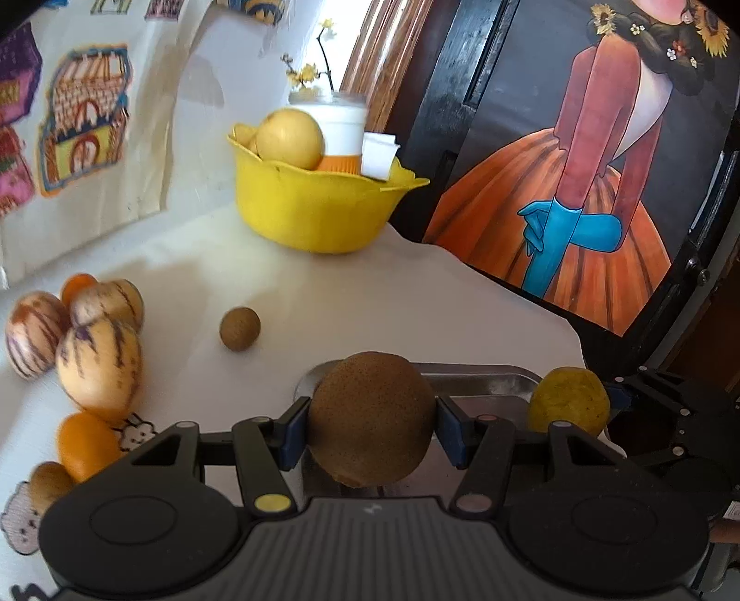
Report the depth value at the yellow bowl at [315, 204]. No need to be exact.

around 276 mm

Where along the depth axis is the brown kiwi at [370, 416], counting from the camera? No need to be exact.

around 121 mm

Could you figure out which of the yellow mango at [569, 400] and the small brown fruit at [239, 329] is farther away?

the small brown fruit

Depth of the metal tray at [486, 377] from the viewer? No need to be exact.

around 247 mm

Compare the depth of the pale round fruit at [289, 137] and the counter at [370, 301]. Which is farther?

the counter

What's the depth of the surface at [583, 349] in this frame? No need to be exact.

around 769 mm

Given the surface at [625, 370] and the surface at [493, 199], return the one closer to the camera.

the surface at [493, 199]

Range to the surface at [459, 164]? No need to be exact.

around 597 mm

